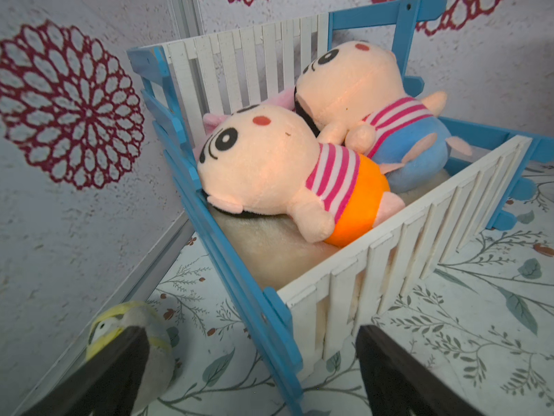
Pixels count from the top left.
- Tell me how far into the scene pixel <38, 39> sits, measured from the camera.
a: 357 millimeters
b: 201 millimeters
- b
- For this image, determine the depth of the small yellow toy near <114, 319>.
a: 47 millimeters
b: 171 millimeters
c: 328 millimeters
d: 89 millimeters
- b
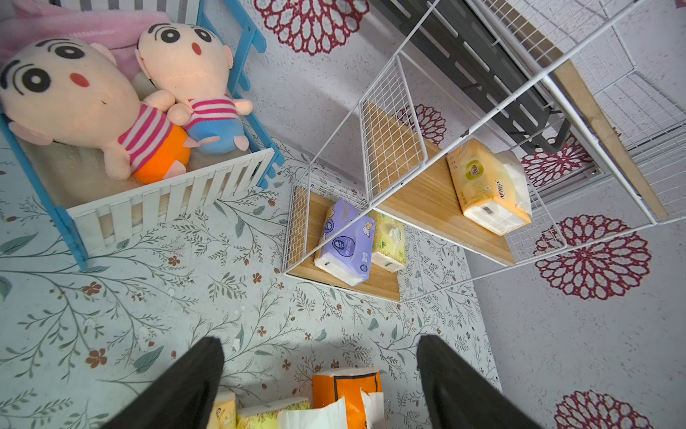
- Tell me how far into the scene pixel <195, 403> sits, measured from the camera.
a: 39 millimeters
b: 56 millimeters
c: 79 millimeters
- c
- For this image, determine the depth of the crib near <167, 201>.
a: 188 millimeters
b: 326 millimeters
- b
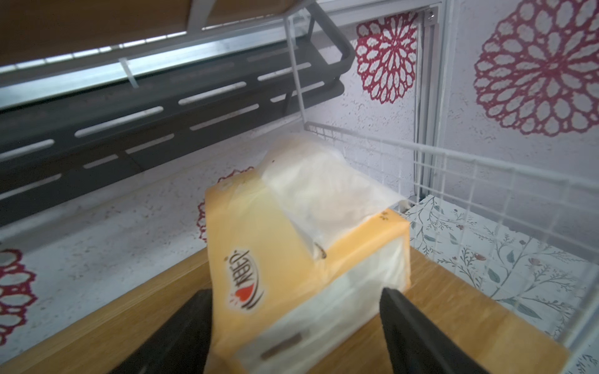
- Tell me how far into the scene the yellow-orange tissue pack near <259, 233> sits, measured from the camera.
a: 243 millimeters
b: 54 millimeters
c: 115 millimeters
- c
- For this image, determine the depth of pixel <530, 300>.
a: 321 millimeters
b: 1461 millimeters
c: 685 millimeters
- a
